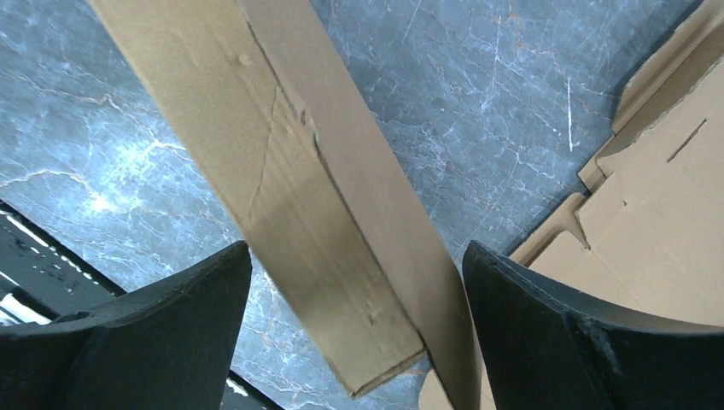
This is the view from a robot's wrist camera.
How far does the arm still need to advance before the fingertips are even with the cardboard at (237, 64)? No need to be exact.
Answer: 5cm
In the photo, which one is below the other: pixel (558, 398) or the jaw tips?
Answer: pixel (558, 398)
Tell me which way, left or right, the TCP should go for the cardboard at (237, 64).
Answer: left
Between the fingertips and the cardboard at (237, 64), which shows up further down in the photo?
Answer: the fingertips
